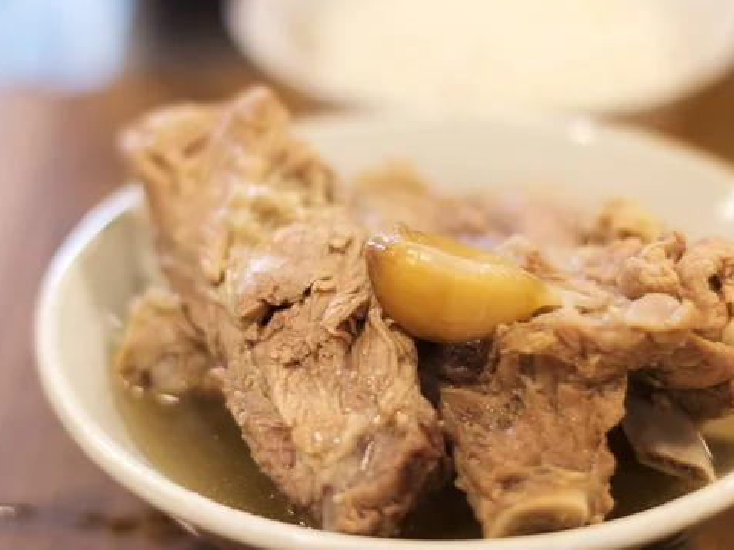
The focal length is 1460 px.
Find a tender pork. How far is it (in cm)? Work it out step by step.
Position in the image: (287, 310)
Opposite edges: (186, 104), (394, 530)
Apparent span = √((394 − 186)² + (530 − 104)²) = 474 px
True span ≈ 9.0 cm
Distance from the camera = focal length × true span ÷ apparent span = 1460 × 9.0 ÷ 474 = 27.7 cm
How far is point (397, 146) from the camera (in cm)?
37.4
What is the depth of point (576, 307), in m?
0.262
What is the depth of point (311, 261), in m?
0.281
